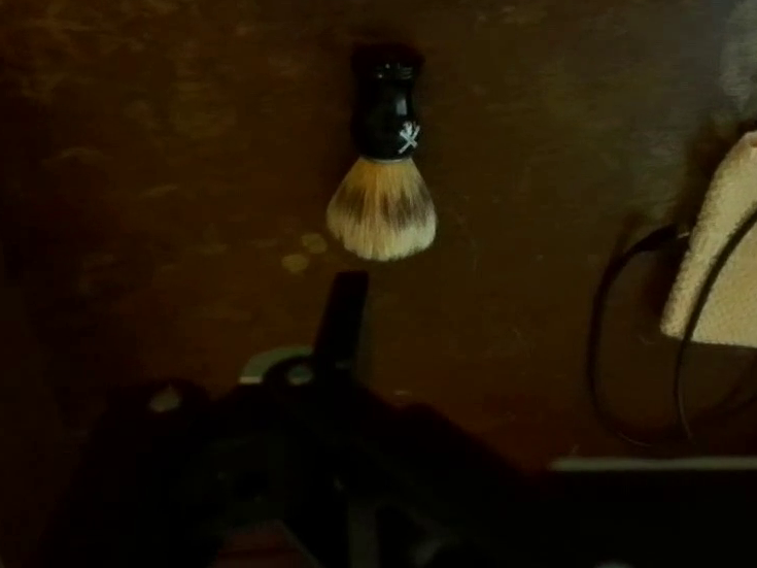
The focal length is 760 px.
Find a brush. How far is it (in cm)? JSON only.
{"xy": [379, 208], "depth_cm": 37.9}
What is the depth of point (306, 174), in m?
0.408
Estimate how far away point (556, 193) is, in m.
0.427
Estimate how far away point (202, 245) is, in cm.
42.3
